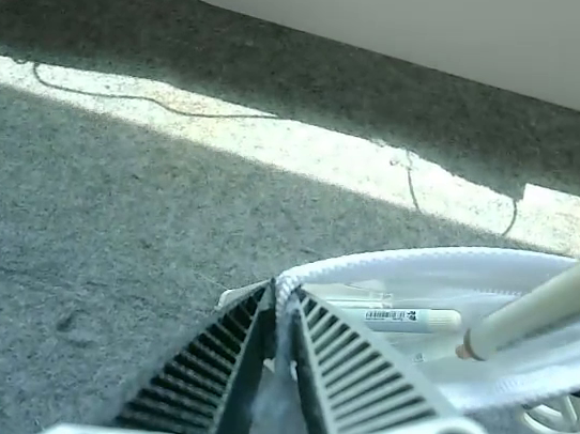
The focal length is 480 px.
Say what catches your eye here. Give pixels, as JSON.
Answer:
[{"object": "pouch", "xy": [431, 273]}]

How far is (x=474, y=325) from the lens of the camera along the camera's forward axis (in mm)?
142

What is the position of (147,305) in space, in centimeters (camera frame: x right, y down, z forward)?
(-9.0, 5.6, 30.6)

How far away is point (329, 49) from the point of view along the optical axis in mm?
459

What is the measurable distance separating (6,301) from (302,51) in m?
0.317

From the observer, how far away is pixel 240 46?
43.8cm

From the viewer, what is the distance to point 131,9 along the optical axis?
0.432 meters

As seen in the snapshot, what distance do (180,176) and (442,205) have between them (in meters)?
0.210

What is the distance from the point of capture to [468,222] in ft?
1.287

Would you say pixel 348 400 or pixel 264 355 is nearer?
pixel 348 400

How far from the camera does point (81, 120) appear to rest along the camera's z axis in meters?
0.365

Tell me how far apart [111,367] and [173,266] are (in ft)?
0.237

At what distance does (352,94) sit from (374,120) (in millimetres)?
32

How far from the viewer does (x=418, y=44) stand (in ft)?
1.507

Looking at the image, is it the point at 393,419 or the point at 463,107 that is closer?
the point at 393,419

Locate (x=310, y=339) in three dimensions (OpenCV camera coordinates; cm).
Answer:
(0.5, 2.8, 11.0)

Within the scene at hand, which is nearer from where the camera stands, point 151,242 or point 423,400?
point 423,400

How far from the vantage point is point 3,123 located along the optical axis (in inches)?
13.79
